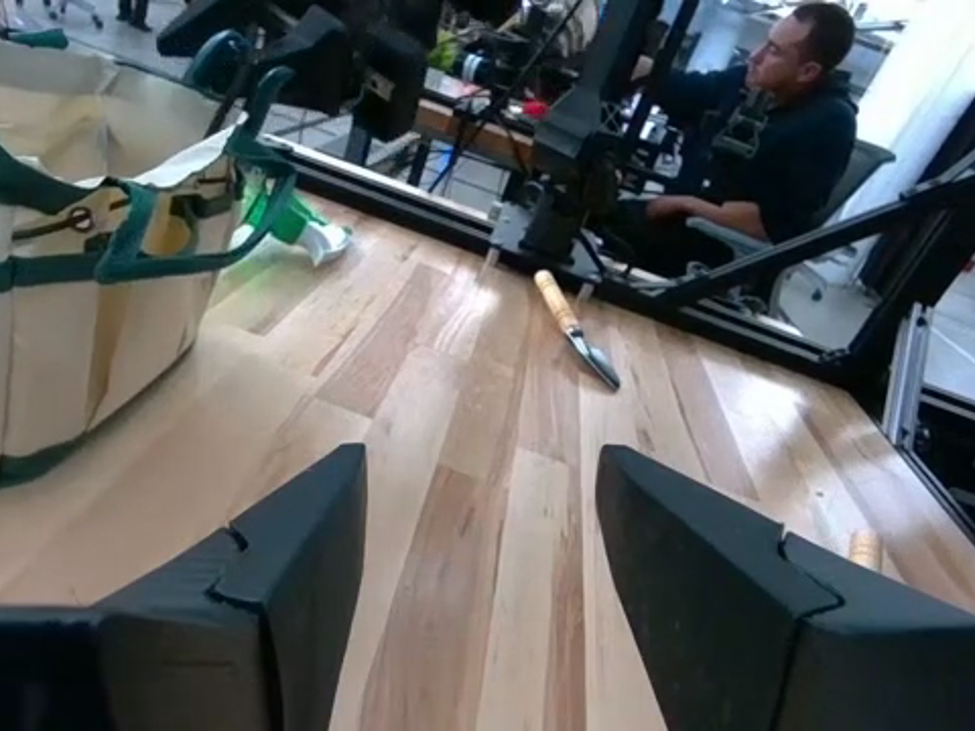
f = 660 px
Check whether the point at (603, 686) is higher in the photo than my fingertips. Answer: no
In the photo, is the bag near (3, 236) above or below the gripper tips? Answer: above
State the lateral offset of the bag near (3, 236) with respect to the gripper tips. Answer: 0.152 metres left
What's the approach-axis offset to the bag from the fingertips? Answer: 0.124 metres
